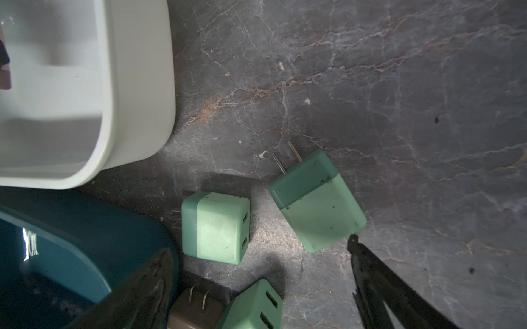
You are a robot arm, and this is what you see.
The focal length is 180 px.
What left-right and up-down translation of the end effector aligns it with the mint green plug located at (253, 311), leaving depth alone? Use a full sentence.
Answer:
To point right at the mint green plug located at (253, 311), I need to shift 5 millimetres left and 50 millimetres down.
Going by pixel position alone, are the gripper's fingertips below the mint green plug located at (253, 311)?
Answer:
No.
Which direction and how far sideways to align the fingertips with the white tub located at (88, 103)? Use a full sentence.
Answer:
Measured left/right from the fingertips, the white tub sits 168 millimetres left.
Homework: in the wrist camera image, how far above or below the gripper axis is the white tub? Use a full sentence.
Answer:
On the wrist cam picture, the white tub is away from where the fingers aim, vertically, by 54 millimetres up.
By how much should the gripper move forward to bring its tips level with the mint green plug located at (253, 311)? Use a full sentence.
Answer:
In the gripper's forward direction, the gap from the tips to the mint green plug located at (253, 311) measures 5 millimetres.
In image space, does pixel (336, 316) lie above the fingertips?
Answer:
No.
